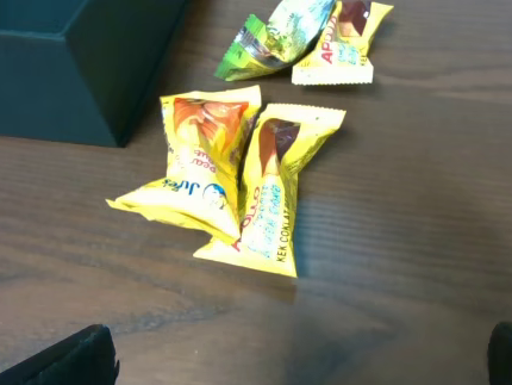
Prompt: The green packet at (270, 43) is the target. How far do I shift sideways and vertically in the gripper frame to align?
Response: It's 1.8 centimeters left and 6.7 centimeters up in the gripper's frame.

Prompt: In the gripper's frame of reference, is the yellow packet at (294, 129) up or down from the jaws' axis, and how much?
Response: The gripper should go 2.3 centimeters up.

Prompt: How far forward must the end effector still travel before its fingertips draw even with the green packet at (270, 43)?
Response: The green packet at (270, 43): 21.0 centimeters.

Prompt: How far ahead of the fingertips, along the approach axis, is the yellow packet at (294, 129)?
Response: Roughly 14.8 centimeters.

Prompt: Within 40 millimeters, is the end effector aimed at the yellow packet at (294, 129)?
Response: yes

